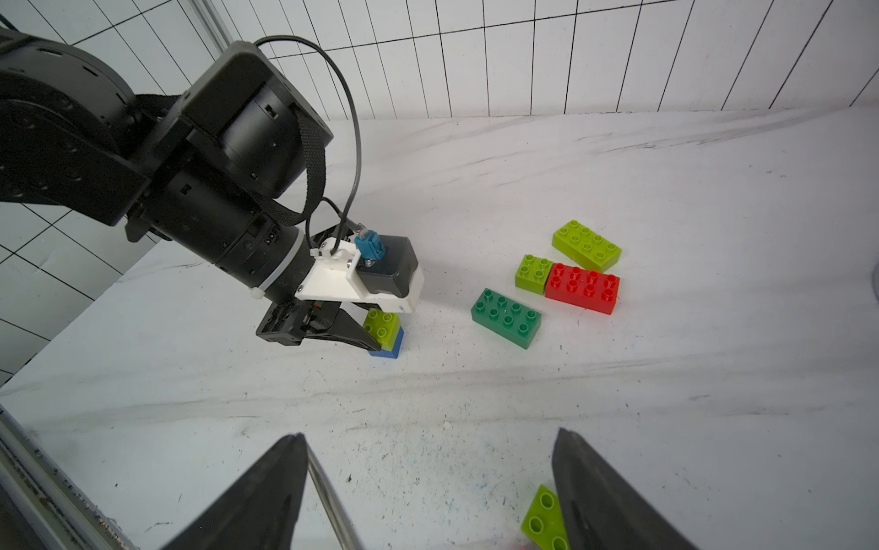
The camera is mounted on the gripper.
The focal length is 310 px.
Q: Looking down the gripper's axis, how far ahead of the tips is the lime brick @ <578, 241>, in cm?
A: around 26.2 centimeters
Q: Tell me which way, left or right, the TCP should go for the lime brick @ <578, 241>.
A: right
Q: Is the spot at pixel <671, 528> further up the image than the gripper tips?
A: no
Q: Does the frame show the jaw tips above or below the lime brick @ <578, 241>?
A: below
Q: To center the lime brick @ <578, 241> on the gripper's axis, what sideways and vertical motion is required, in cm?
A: 16.6 centimeters right, 3.5 centimeters down
